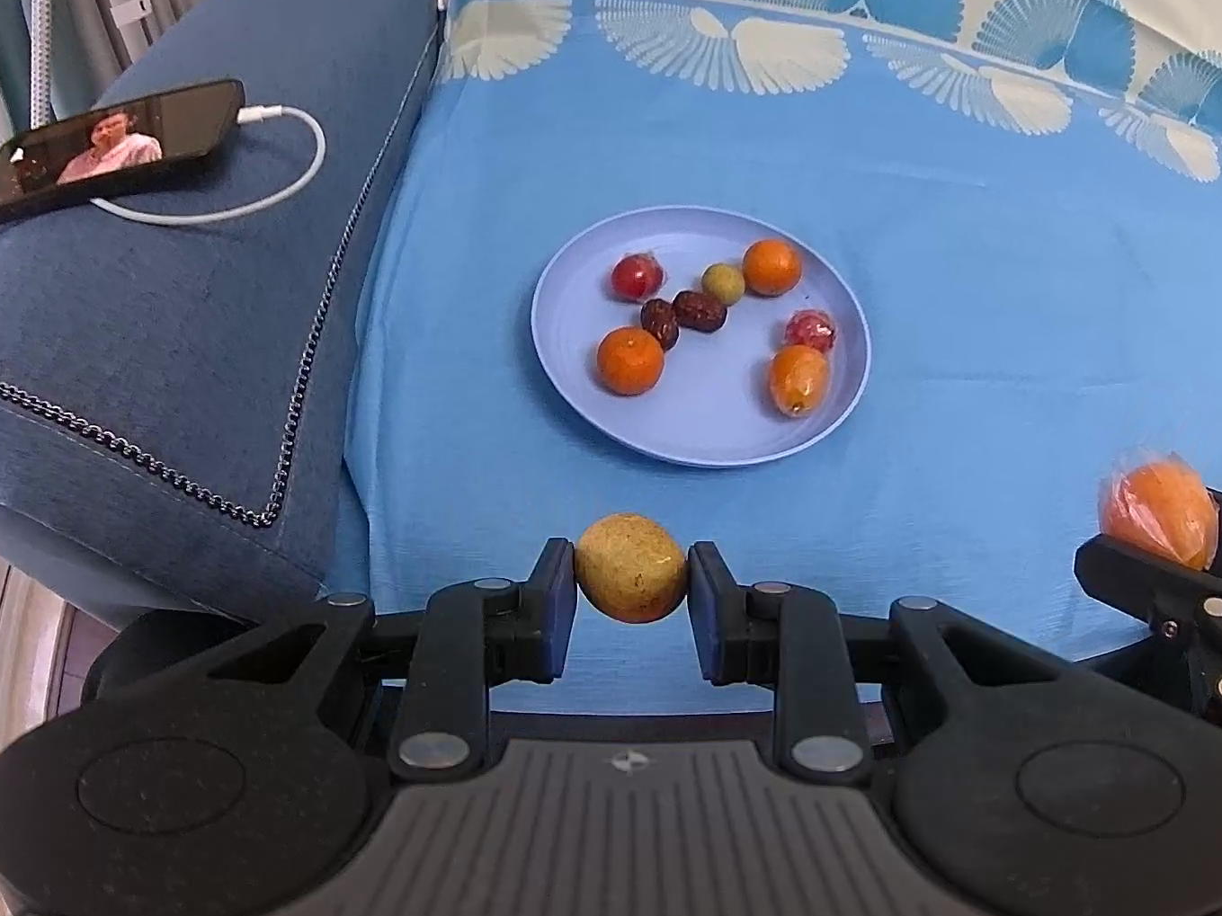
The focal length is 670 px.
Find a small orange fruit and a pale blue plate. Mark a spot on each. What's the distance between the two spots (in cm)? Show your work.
Small orange fruit: pixel (632, 359), depth ≈ 35.9 cm
Pale blue plate: pixel (711, 412), depth ≈ 37.0 cm
Gap across the image ≈ 5.2 cm
Depth gap = 37.0 - 35.9 = 1.1 cm
Total distance = √(gap across the image² + depth gap²) = √(5.2² + 1.1²) = 5.3 cm
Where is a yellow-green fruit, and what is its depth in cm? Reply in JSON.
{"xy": [632, 578], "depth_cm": 13.8}
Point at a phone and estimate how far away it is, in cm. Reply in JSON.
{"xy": [127, 147], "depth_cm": 23.5}
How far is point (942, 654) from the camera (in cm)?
7.8
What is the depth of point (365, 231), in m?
0.407
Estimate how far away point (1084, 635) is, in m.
0.306
